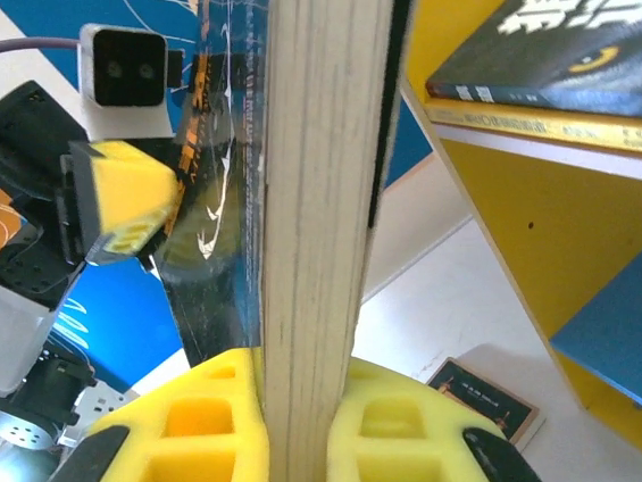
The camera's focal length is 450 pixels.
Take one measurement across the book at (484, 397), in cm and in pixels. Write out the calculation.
True size ≈ 14.3 cm
Edges: (440, 366), (534, 433)
Size in pixels = sqrt((534 - 440)^2 + (433 - 366)^2) = 115 px
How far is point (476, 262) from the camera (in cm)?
74.8
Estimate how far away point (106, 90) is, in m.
0.25
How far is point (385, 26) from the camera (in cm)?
5.2
